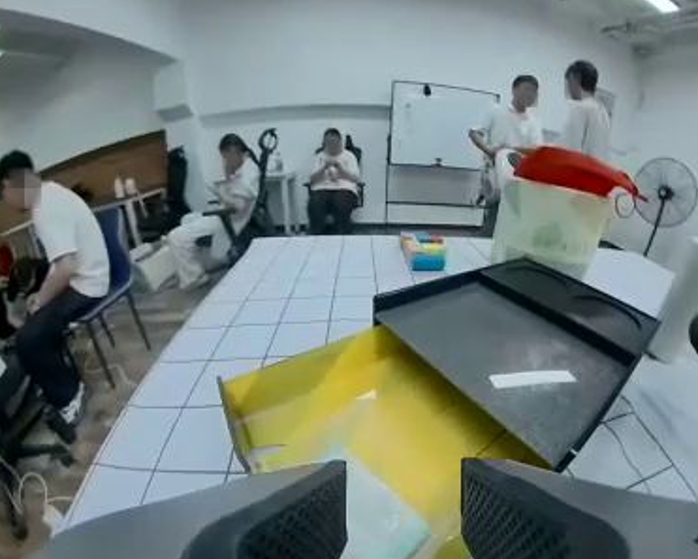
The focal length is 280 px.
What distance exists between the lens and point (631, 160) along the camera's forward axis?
2785 millimetres

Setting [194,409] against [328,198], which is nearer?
[194,409]

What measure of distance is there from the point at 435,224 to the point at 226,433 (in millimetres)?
3536

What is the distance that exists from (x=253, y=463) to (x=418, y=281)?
14.66 inches

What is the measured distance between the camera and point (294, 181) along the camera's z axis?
336.2 cm

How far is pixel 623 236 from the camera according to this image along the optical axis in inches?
111.66

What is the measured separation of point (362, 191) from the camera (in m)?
3.250

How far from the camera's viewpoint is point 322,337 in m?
0.342

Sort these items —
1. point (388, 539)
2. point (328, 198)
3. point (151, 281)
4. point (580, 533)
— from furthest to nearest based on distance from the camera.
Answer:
1. point (328, 198)
2. point (151, 281)
3. point (388, 539)
4. point (580, 533)

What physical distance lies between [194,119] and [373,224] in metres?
2.470

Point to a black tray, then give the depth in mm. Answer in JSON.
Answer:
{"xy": [523, 334], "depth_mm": 224}

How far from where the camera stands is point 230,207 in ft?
6.485

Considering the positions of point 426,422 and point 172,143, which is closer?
point 426,422

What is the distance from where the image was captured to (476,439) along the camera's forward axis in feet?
0.619

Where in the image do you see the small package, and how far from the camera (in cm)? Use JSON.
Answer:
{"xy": [373, 543], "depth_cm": 12.6}

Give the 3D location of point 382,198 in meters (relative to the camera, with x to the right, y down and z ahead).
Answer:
(0.390, -0.986, 3.414)

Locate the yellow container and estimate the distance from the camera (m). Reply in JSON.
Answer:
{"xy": [290, 392], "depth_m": 0.246}

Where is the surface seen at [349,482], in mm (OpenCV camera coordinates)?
(-5, 136, 163)

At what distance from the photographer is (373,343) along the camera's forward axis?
27.6 cm

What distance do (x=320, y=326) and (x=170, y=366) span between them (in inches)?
7.40
